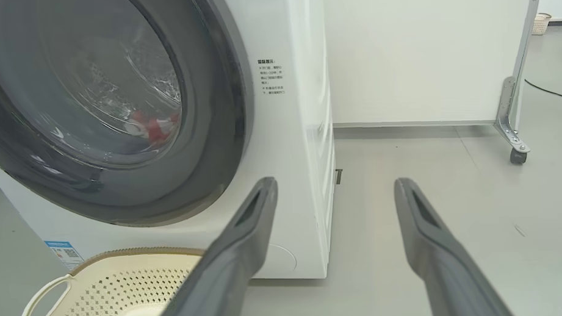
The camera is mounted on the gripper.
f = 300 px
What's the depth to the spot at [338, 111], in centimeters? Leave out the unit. 98.2
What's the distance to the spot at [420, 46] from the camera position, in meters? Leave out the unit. 0.810
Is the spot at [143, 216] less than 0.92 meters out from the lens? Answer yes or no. Yes.
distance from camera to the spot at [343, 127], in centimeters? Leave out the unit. 102.7
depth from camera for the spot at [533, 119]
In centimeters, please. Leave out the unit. 99.0
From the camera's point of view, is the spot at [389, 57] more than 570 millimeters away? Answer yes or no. Yes.
